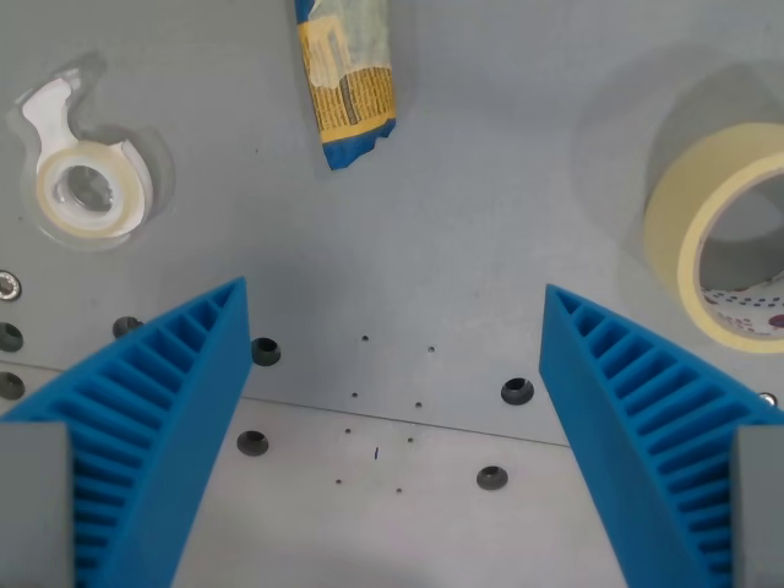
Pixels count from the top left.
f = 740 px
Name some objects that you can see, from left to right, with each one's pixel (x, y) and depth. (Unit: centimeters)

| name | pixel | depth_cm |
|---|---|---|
| clear tape dispenser | [82, 194] | 36.1 |
| masking tape roll | [129, 206] | 35.2 |
| yellow blue snack wrapper | [346, 45] | 30.4 |
| masking tape roll | [682, 210] | 32.9 |

